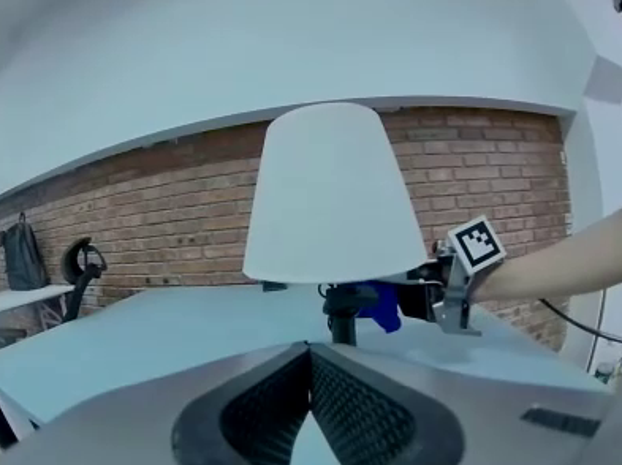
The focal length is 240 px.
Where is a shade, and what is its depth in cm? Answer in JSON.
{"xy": [331, 206], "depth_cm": 21.0}
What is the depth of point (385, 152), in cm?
23.7
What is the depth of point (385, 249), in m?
0.206
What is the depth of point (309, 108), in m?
0.230
